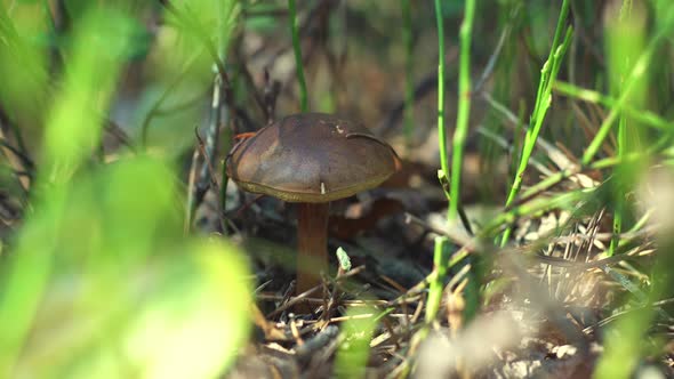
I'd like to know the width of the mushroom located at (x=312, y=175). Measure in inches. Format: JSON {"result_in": 2.7}
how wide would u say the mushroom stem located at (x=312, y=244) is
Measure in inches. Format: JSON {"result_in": 0.5}
